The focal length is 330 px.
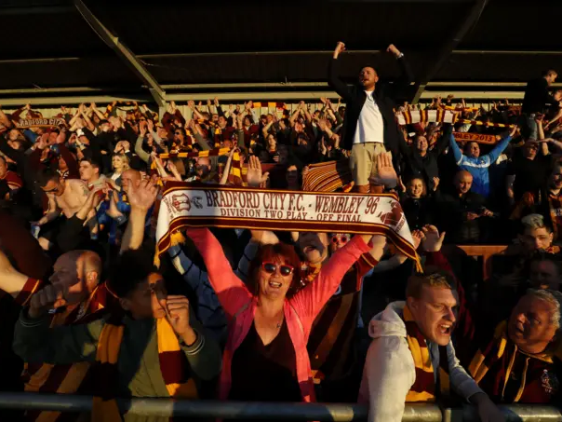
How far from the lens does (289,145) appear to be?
27.5ft

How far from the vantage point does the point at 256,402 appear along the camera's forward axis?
158 cm

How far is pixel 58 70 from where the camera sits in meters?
13.3

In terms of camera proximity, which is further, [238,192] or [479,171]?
[479,171]

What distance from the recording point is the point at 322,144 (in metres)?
7.59

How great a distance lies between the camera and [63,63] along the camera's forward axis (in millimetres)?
12897

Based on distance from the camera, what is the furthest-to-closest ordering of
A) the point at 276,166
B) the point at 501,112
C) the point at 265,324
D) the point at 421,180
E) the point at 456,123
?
1. the point at 501,112
2. the point at 456,123
3. the point at 276,166
4. the point at 421,180
5. the point at 265,324

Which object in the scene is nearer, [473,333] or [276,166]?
[473,333]

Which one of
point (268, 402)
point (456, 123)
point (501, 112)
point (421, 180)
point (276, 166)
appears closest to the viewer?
point (268, 402)

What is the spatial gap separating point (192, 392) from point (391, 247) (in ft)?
6.97

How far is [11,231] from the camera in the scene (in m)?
2.22

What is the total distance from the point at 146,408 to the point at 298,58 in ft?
41.4

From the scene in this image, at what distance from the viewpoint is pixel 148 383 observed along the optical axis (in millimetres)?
1814

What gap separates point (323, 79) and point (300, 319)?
42.8 ft

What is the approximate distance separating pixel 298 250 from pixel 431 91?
13.5m

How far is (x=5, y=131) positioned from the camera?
8.95 m

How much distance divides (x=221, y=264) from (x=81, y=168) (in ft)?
13.2

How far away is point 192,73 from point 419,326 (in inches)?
538

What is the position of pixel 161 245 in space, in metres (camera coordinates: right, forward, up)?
(-0.81, 2.25, -0.23)

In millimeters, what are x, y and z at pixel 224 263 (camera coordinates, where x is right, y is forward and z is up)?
(-378, 2239, -351)

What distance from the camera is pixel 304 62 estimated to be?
12530mm

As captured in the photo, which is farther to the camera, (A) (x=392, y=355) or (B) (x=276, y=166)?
(B) (x=276, y=166)

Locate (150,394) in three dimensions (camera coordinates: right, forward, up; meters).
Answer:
(-0.71, 1.82, -1.00)
